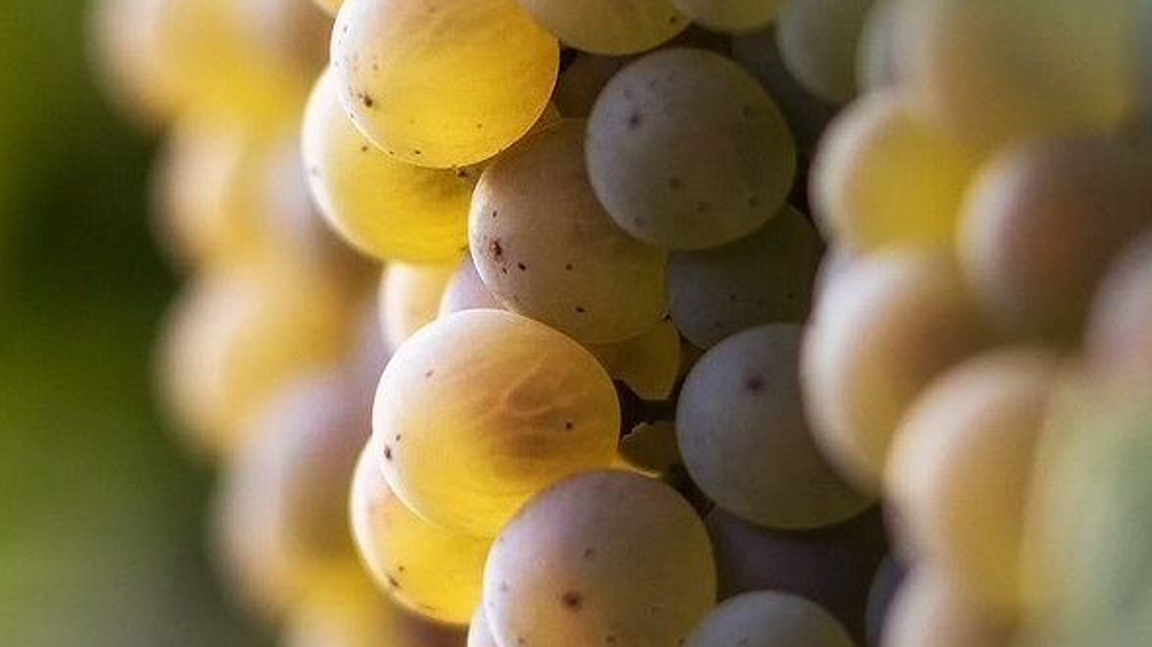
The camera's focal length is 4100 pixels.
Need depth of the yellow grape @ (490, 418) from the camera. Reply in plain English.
24.0 cm or so.
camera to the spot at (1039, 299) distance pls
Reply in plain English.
Somewhere near 22.5 cm.
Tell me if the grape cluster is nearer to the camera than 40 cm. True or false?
True
